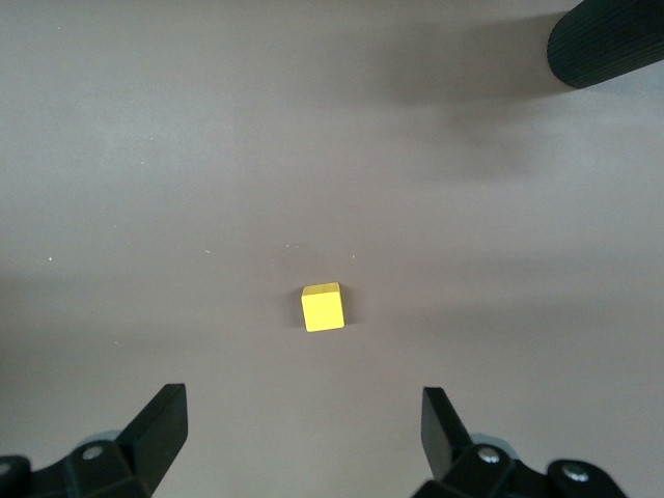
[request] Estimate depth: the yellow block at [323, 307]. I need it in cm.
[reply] Its depth is about 51.2 cm.
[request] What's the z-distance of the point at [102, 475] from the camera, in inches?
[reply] 3.9 in from the camera.
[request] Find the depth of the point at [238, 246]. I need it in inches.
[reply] Roughly 21.6 in.
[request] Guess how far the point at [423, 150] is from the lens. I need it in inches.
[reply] Estimated at 20.7 in.
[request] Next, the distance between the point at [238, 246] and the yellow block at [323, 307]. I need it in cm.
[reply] approx 14.6 cm
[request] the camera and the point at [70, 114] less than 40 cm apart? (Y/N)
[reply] N.
